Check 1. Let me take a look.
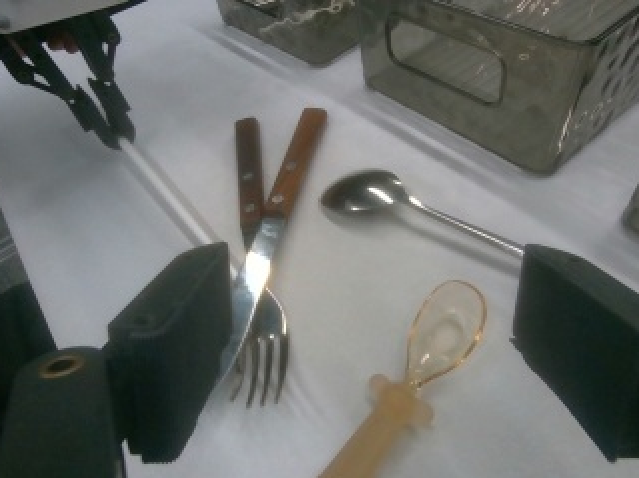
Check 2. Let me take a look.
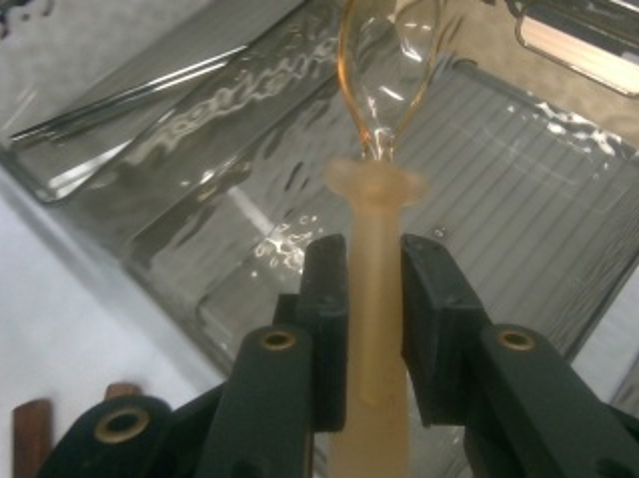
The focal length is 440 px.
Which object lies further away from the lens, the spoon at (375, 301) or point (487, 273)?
point (487, 273)
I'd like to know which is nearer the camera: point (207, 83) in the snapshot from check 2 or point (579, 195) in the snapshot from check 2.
point (207, 83) in the snapshot from check 2
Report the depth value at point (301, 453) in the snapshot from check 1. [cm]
16.7
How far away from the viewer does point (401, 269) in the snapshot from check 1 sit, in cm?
21.1
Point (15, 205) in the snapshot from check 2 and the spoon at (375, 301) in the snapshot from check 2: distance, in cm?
29.4
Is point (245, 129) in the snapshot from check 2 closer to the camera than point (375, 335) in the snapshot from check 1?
No.
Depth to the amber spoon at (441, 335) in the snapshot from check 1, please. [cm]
18.7
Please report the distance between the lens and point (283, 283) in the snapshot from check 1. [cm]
21.8
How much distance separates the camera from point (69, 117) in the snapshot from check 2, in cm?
31.1
